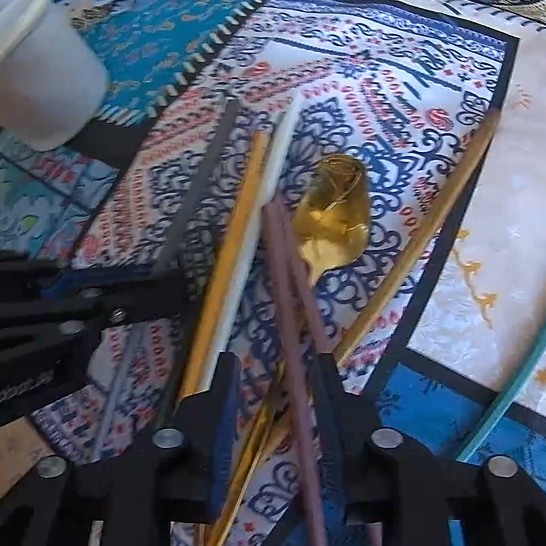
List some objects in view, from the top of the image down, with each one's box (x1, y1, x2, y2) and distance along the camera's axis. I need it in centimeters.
white stick: [200, 92, 302, 391], 16.2 cm
yellow wooden stick: [179, 132, 270, 403], 15.3 cm

